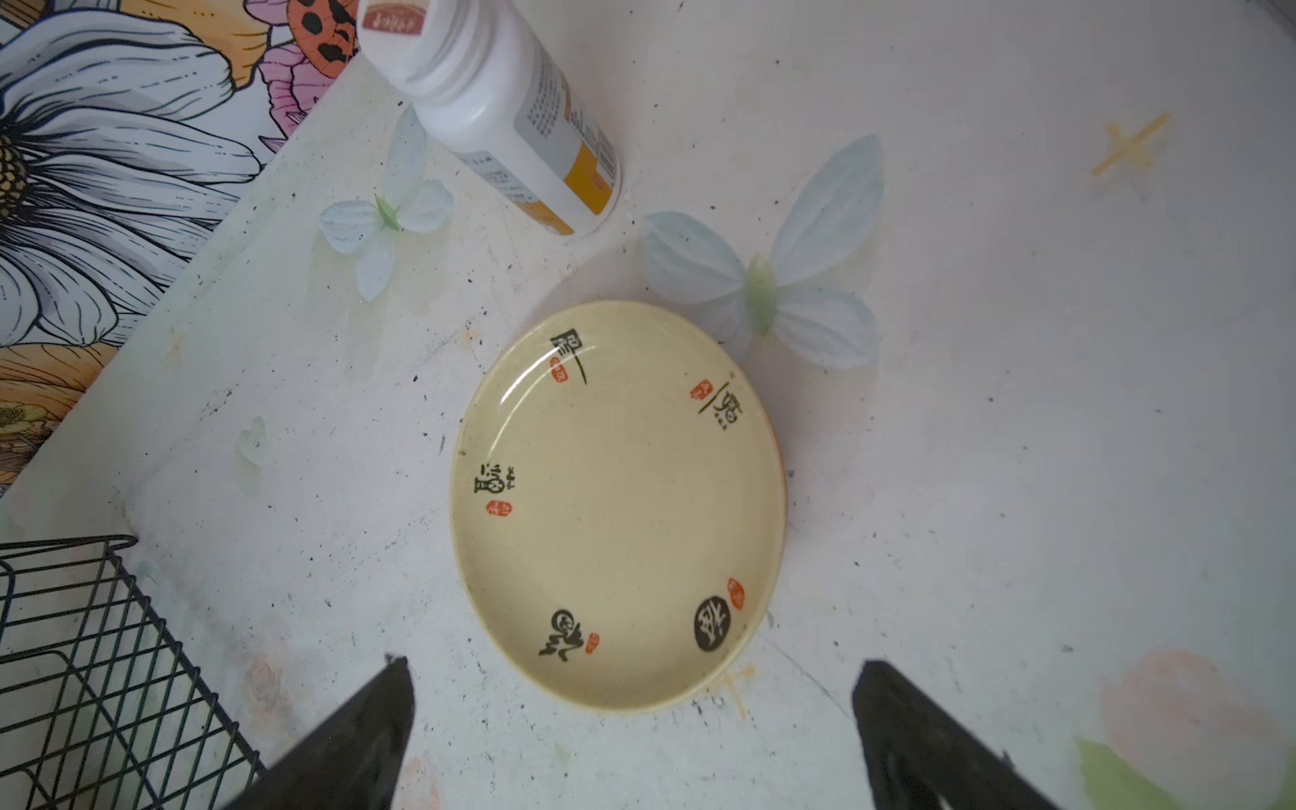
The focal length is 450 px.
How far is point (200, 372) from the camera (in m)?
0.362
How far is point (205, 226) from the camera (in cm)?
36.9
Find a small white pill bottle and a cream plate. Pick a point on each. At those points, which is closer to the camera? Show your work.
Small white pill bottle: at (461, 55), depth: about 13.8 cm
Cream plate: at (618, 493), depth: about 20.0 cm
Compare the depths: 13.8 < 20.0
Closer to the camera: small white pill bottle
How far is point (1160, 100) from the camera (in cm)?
14.9
